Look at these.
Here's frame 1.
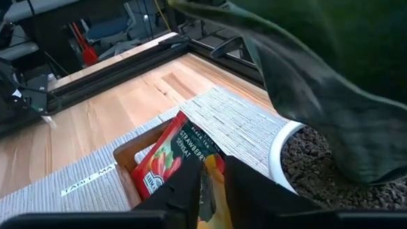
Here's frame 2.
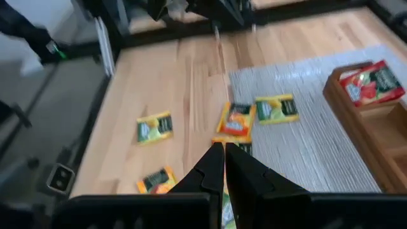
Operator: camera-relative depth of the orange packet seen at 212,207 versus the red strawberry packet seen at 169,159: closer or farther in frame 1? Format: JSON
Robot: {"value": "closer"}
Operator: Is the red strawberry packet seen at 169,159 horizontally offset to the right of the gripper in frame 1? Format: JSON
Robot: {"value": false}
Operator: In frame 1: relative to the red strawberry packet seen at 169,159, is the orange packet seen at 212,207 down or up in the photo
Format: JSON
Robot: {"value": "down"}
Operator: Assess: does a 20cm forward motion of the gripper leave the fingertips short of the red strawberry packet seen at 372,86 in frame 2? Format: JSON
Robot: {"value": true}
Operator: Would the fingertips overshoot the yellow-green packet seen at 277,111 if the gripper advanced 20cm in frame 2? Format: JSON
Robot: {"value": false}
